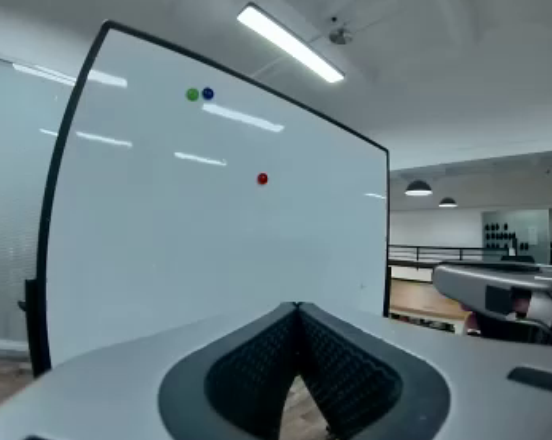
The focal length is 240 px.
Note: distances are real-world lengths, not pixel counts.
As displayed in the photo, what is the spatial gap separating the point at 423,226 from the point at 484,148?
9.134 feet

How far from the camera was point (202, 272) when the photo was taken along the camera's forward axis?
535 millimetres

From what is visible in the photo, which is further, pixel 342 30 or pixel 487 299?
pixel 342 30

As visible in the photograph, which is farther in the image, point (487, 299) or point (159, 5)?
point (159, 5)

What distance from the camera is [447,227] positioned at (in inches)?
176.16

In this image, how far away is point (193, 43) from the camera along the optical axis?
2285mm

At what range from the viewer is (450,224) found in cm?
443.5

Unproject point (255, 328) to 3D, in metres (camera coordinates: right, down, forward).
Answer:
(-0.008, 0.041, 0.090)

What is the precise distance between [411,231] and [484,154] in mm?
2924

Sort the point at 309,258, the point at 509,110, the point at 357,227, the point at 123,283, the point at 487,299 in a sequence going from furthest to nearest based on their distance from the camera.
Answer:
the point at 509,110
the point at 357,227
the point at 309,258
the point at 123,283
the point at 487,299

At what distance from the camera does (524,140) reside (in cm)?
196.2

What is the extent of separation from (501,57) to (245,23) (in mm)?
3119

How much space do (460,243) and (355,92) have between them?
387.4 centimetres

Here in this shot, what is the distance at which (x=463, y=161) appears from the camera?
252.6cm

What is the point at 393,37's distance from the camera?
6.963ft

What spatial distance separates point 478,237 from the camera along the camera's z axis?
13.289 ft

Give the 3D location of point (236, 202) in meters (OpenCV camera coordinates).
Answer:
(-0.097, -0.042, 0.585)

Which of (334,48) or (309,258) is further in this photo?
(334,48)

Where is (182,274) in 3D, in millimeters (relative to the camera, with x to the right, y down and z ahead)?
(-201, 118, 507)

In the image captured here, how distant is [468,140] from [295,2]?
2769mm

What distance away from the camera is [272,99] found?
641 millimetres

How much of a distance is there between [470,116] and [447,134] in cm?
40.4

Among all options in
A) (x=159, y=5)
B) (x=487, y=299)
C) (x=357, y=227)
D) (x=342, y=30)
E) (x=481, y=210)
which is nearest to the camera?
(x=487, y=299)
